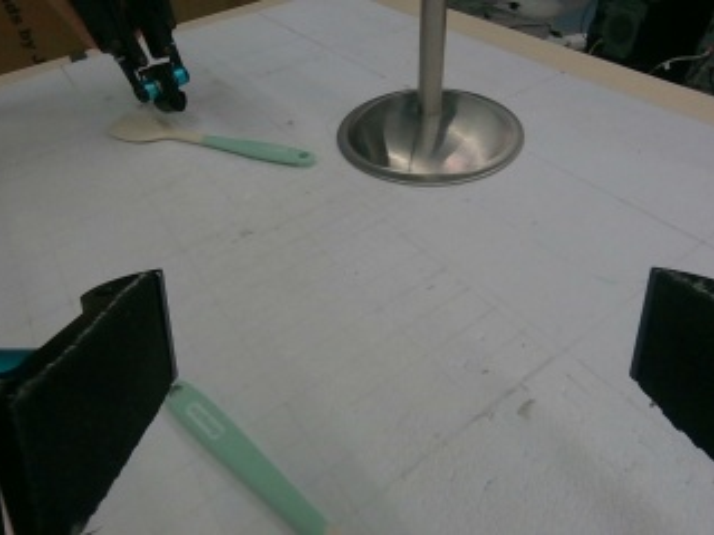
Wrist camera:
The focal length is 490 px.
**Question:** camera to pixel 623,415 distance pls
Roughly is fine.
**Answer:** approx. 21 centimeters

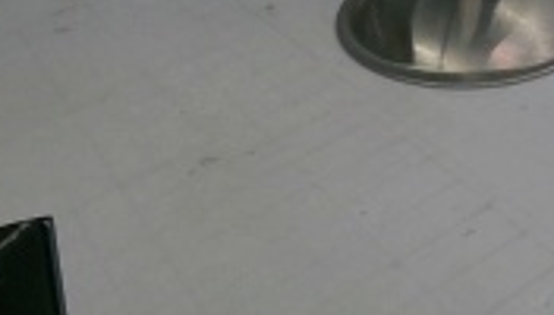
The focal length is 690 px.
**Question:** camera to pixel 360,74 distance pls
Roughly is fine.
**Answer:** approx. 36 centimeters

